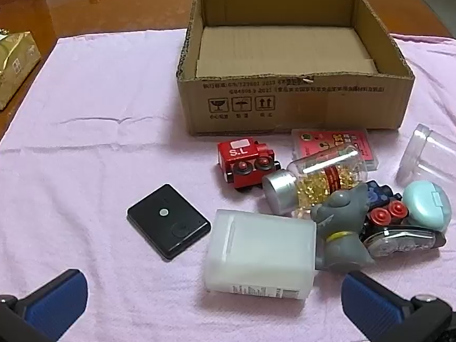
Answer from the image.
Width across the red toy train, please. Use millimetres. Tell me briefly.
54 millimetres wide.
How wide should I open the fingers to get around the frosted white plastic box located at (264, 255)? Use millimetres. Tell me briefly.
Close to 81 millimetres.
